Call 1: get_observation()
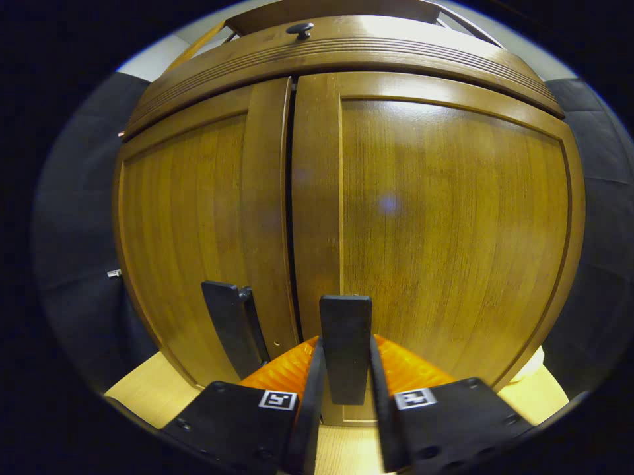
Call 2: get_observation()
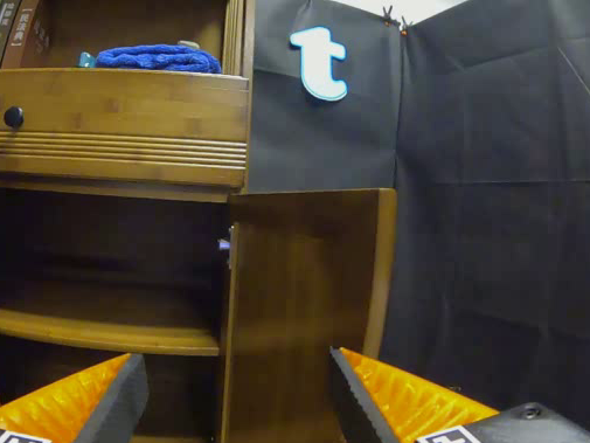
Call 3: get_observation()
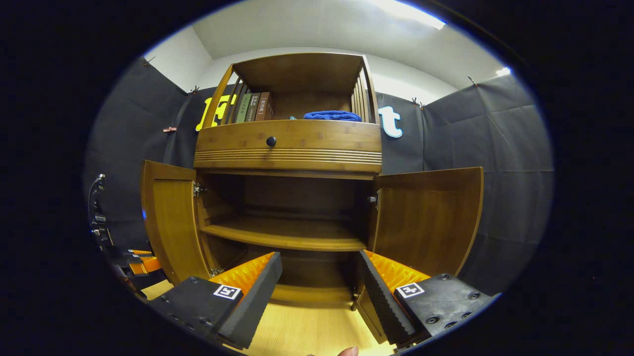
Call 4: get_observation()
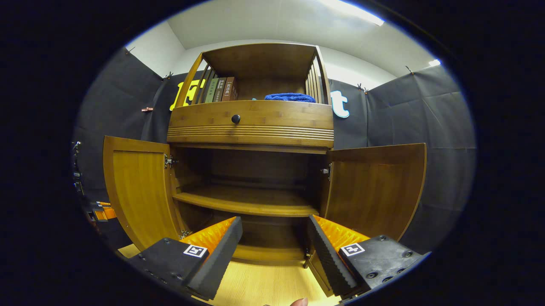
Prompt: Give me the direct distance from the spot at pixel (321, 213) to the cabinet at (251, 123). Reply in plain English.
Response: The Euclidean distance from the spot at pixel (321, 213) to the cabinet at (251, 123) measures 22.8 centimeters.

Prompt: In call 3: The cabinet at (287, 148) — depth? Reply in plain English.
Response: The camera sees the cabinet at (287, 148) at a depth of 23.5 centimeters.

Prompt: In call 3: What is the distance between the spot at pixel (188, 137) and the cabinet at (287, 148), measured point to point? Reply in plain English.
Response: Between the spot at pixel (188, 137) and the cabinet at (287, 148), the distance is 63.5 centimeters.

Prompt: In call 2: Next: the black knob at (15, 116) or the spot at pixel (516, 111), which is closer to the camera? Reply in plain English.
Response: Comparing the black knob at (15, 116) with the spot at pixel (516, 111), the nearer to the camera is the black knob at (15, 116).

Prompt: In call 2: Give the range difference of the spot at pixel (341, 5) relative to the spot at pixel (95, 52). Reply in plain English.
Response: Relative to the camera, the spot at pixel (341, 5) is deeper than the spot at pixel (95, 52) by 32.5 centimeters.

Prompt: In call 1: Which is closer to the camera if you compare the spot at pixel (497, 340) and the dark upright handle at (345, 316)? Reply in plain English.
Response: Looking at the spot at pixel (497, 340) and the dark upright handle at (345, 316), what sits nearer the lens is the dark upright handle at (345, 316).

